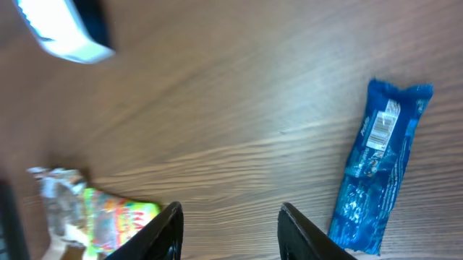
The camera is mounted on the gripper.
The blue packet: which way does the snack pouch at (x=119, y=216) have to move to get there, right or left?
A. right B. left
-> A. right
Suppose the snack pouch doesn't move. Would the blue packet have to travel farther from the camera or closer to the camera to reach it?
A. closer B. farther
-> B. farther
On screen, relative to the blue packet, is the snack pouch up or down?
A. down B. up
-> A. down
